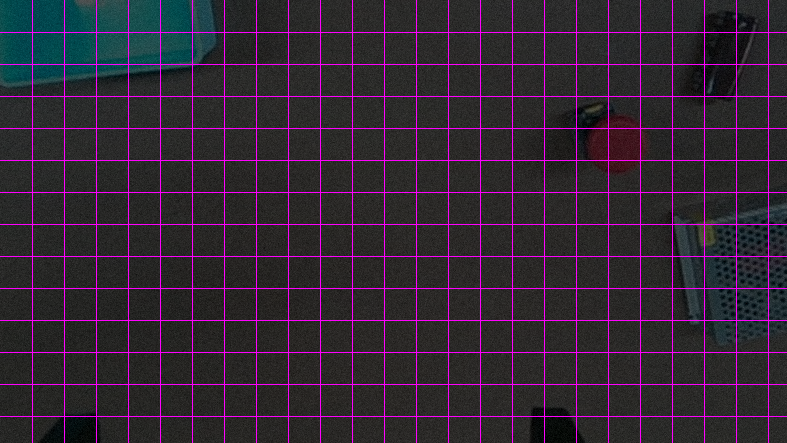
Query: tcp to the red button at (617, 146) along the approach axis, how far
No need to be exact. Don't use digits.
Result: Thirty-two centimetres.
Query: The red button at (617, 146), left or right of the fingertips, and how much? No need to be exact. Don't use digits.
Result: Seventeen centimetres right.
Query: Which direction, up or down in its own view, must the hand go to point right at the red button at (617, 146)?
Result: Up.
